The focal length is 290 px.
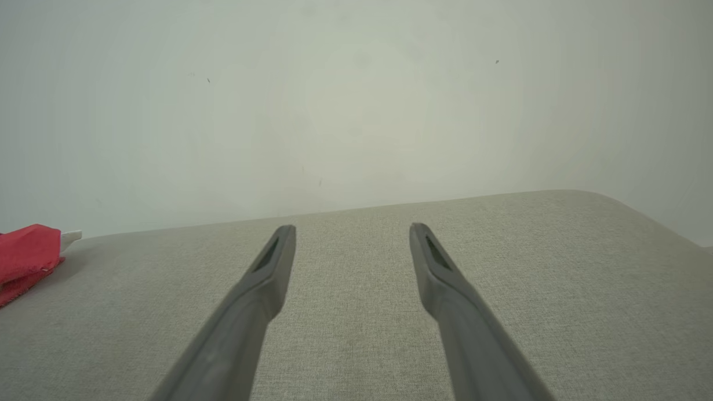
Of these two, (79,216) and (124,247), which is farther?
(79,216)

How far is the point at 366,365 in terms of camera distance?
0.672ft

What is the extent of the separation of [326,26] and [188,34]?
0.897 ft

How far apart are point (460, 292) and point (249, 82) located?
2.089 feet

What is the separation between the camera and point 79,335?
274 millimetres

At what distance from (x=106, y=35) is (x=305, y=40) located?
41.3 centimetres

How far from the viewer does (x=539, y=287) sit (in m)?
0.252

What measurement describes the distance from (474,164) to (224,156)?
55.7cm

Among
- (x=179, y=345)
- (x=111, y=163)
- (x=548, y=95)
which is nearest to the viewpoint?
(x=179, y=345)

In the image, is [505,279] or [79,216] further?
[79,216]

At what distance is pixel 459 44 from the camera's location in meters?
0.548

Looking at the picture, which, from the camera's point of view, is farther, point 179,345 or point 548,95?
point 548,95

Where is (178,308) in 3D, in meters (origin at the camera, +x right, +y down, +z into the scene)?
(-0.188, 0.114, 0.291)

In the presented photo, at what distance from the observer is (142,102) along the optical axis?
2.069ft

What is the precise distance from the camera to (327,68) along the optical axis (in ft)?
1.905

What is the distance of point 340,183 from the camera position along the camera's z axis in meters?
0.660

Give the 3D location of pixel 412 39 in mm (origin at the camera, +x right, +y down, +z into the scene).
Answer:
(105, -300, 552)

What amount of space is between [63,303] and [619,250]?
65.2 cm

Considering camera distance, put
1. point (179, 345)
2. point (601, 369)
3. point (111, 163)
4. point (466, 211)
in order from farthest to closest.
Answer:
point (111, 163)
point (466, 211)
point (179, 345)
point (601, 369)

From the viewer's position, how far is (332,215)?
47.5 centimetres

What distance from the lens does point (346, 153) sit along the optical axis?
2.082ft

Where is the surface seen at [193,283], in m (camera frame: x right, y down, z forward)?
(-0.191, 0.098, 0.328)

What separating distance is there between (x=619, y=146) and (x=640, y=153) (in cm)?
5.3
